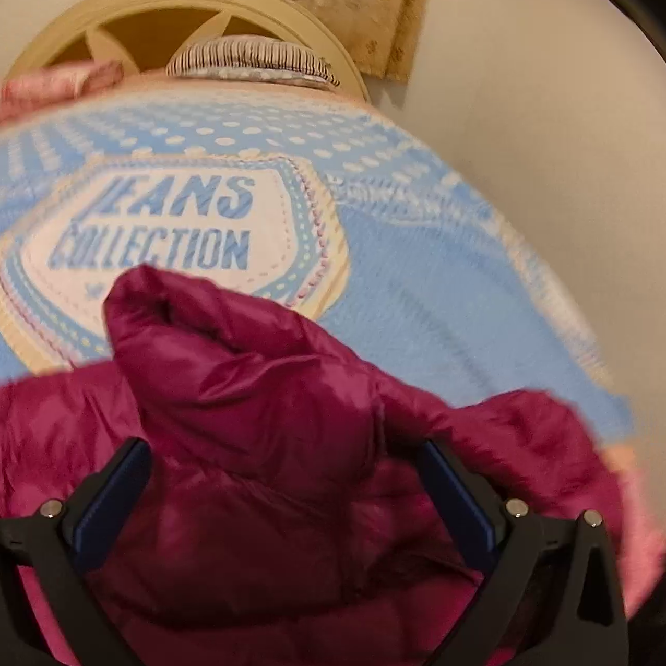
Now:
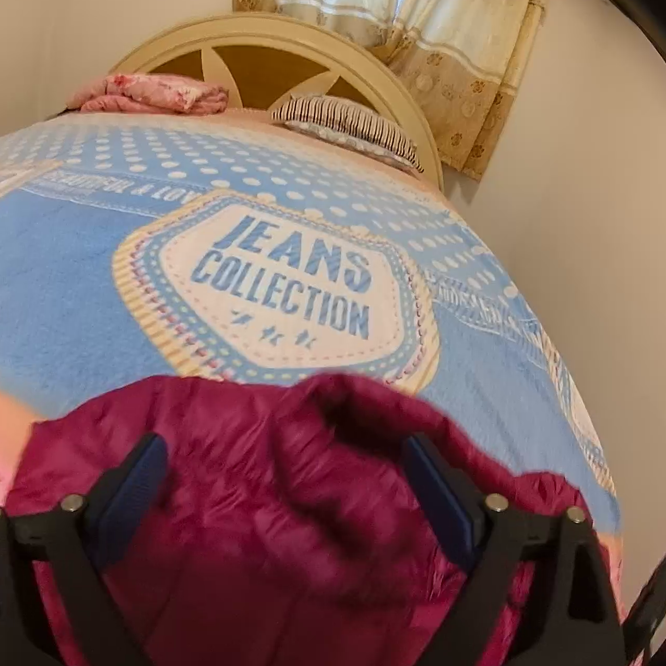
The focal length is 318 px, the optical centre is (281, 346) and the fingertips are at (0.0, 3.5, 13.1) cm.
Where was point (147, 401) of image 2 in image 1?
out of view
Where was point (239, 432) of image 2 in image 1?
[58, 425]
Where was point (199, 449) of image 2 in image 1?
[21, 456]
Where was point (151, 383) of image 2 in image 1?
out of view
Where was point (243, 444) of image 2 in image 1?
[64, 437]
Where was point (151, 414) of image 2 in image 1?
out of view
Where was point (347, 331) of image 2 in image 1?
[220, 266]
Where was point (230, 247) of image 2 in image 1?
[89, 216]
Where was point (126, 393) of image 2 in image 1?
out of view
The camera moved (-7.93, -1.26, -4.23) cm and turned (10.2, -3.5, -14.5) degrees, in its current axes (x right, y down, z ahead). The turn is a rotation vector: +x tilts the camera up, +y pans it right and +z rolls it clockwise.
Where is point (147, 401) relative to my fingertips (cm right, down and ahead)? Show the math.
Match in image 1: out of view, so can't triangulate
Estimated depth ≈ 14.3 cm
Right of the camera ≈ -6.5 cm
Down from the camera ≈ 2.7 cm
From the fingertips = (right, down, depth) − fingertips = (-6.5, 2.7, 14.3) − (0.0, 3.5, 13.1) = (-6.5, -0.8, 1.2) cm
Between the fingers? no
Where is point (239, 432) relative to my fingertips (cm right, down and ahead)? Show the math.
Match in image 1: (58, 425)
Lens distortion: too large to triangulate
Estimated depth ≈ 15.0 cm
Right of the camera = (x − centre x) × depth / focal length = (239 − 281) × 15.0 / 318 = -2.0 cm
Down from the camera = (y − centre y) × depth / focal length = (432 − 346) × 15.0 / 318 = 4.1 cm
From the fingertips = (right, down, depth) − fingertips = (-2.0, 4.1, 15.0) − (0.0, 3.5, 13.1) = (-2.0, 0.6, 1.9) cm
Between the fingers? no
